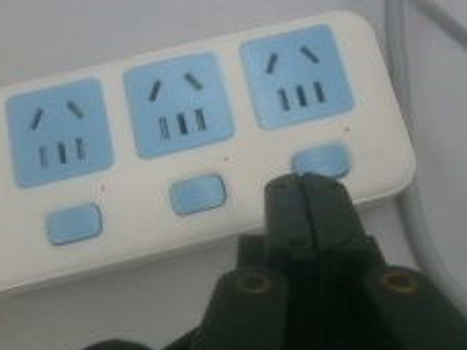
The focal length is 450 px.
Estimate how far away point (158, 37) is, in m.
0.193
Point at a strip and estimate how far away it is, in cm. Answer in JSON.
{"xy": [13, 263], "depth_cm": 14.4}
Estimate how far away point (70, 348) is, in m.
0.166
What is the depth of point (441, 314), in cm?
6.4
